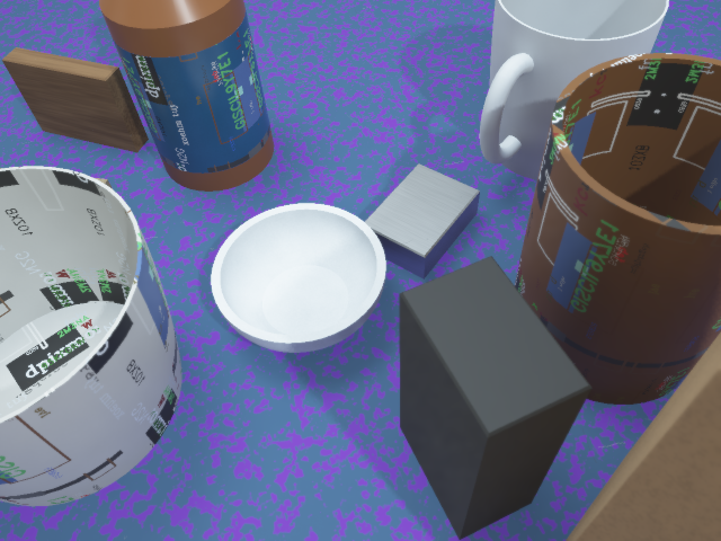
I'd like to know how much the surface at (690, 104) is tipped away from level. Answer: 90°
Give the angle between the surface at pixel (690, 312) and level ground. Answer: 89°
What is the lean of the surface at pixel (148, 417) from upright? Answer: 8°
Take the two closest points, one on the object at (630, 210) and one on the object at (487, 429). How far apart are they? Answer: 3.5 cm
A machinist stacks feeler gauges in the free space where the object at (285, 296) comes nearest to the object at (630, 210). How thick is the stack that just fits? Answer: 6.1 cm
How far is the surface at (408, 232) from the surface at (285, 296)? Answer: 7.1 cm
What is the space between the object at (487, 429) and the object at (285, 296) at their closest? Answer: 4.1 cm
